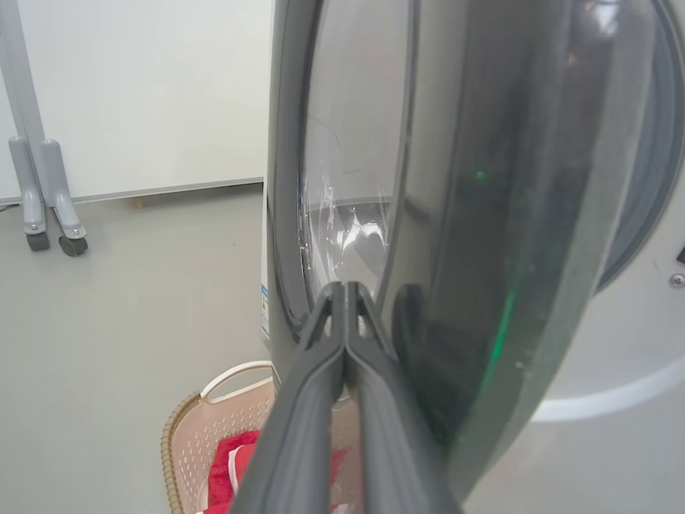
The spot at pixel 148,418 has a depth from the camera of 51.8cm.
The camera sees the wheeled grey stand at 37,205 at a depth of 81.0cm.
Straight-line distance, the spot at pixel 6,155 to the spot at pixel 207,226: 47.6cm.
